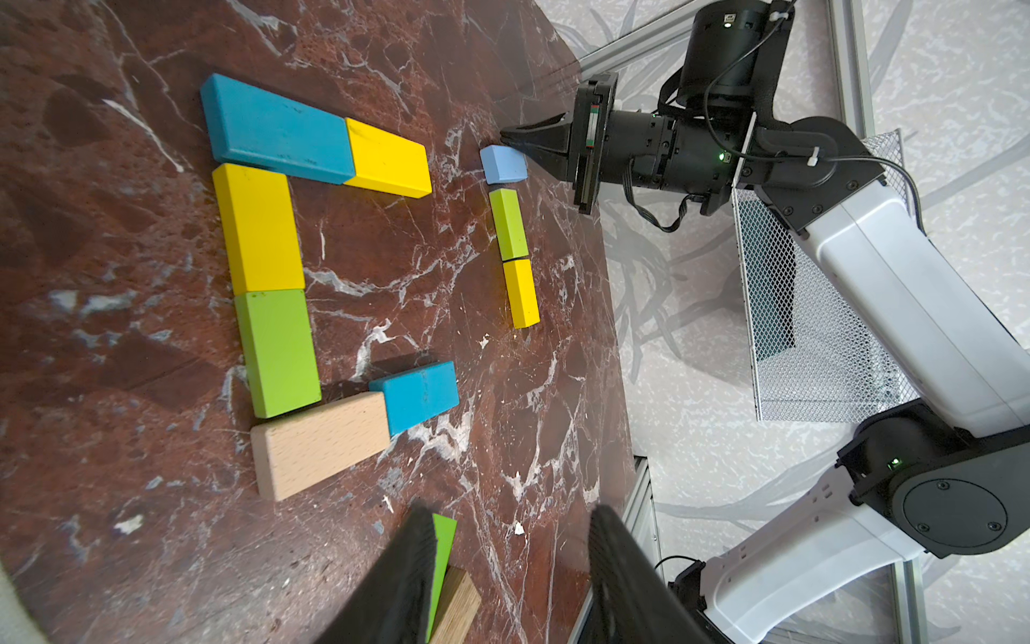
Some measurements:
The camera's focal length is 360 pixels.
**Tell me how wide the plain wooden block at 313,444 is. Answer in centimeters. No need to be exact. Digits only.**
3

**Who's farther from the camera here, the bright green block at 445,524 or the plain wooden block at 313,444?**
bright green block

